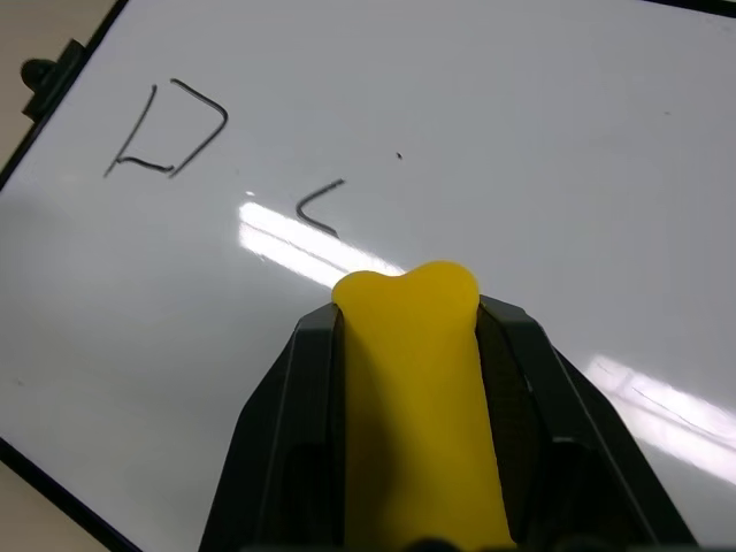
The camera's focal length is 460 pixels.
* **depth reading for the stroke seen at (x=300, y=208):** 0.135 m
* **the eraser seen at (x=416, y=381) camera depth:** 0.087 m
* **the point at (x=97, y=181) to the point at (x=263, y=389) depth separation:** 0.081 m
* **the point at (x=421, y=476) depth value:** 0.081 m
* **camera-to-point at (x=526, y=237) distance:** 0.121 m
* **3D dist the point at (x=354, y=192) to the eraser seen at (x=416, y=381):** 0.065 m
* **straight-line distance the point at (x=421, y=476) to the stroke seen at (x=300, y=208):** 0.083 m
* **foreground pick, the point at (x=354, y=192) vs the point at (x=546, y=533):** the point at (x=546, y=533)
